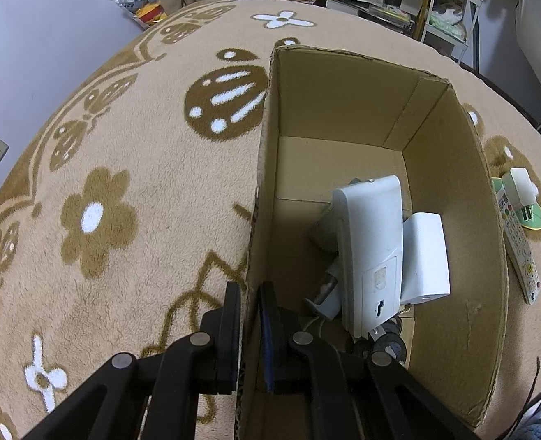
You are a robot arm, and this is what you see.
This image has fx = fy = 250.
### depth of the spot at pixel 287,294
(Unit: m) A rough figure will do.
0.19

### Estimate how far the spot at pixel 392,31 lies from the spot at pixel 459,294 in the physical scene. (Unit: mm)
468

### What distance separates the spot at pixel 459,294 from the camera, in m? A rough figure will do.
0.13

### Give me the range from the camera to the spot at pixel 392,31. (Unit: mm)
340

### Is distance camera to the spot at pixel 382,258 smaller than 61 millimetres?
no

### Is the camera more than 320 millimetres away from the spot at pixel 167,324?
no

